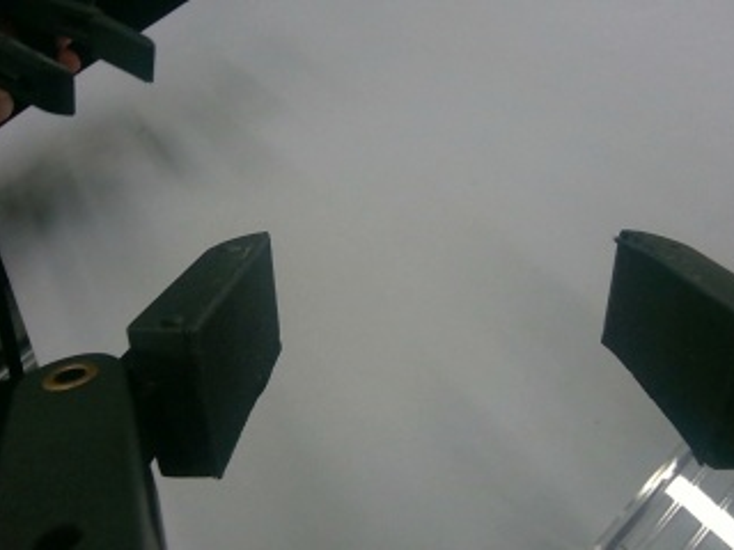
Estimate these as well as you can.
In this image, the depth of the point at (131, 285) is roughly 31.0 centimetres.
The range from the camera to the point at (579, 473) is 17.5 centimetres.
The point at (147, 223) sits 33.8 centimetres from the camera.
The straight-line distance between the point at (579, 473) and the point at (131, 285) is 26.4 centimetres.
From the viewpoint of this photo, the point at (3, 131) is 47.9 centimetres away.
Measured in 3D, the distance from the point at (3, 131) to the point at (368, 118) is 36.6 centimetres.
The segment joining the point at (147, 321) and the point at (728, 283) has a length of 8.9 centimetres.
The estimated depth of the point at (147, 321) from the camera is 7.6 centimetres.
